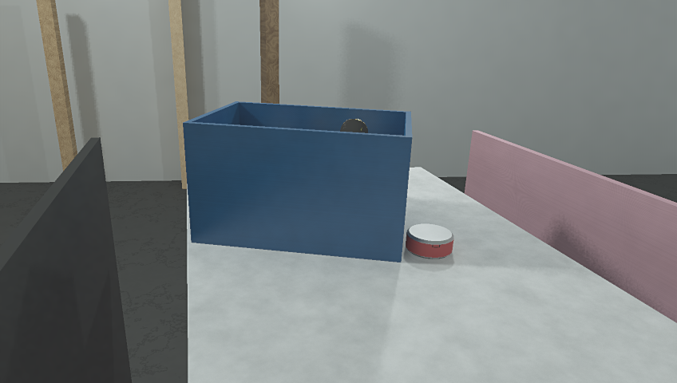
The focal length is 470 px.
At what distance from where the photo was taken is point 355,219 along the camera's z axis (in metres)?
0.802

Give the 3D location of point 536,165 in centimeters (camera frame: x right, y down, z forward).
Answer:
(49.0, -6.4, 116.9)

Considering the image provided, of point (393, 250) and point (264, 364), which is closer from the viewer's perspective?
point (264, 364)

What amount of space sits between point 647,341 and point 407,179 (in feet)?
1.296

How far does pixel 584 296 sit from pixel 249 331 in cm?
51.0

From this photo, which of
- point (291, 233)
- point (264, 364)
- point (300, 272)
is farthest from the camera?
point (291, 233)

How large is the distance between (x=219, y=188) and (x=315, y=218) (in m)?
0.174

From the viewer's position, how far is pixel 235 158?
79.7 cm

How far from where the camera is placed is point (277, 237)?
0.833m

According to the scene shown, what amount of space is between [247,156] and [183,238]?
6.663 ft

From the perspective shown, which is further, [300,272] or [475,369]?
[300,272]

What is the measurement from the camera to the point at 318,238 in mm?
823

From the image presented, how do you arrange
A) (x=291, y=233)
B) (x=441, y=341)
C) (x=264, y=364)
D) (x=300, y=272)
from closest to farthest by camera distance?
1. (x=264, y=364)
2. (x=441, y=341)
3. (x=300, y=272)
4. (x=291, y=233)

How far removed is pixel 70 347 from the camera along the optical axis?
77.2cm

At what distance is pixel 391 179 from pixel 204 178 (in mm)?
320

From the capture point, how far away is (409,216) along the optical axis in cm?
102.2

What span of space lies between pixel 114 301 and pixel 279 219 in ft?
2.042

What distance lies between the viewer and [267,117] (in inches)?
40.34

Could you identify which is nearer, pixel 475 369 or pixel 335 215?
pixel 475 369

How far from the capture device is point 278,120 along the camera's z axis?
3.356 ft

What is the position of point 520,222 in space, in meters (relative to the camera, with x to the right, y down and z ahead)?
(0.478, 0.081, 1.240)

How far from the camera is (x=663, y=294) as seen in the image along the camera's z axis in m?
0.868

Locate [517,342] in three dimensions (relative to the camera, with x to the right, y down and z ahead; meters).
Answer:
(0.233, 0.197, 0.615)
